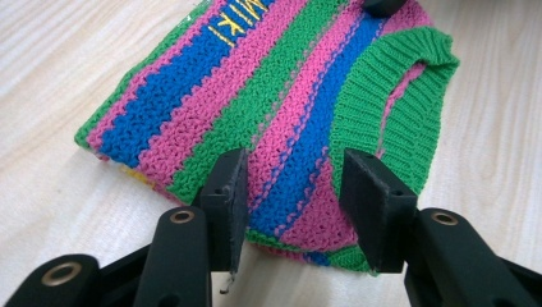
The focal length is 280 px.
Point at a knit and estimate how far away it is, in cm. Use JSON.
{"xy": [295, 79], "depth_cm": 11.5}
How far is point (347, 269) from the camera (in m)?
0.113
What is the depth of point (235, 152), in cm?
9.2
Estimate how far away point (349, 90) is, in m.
0.118
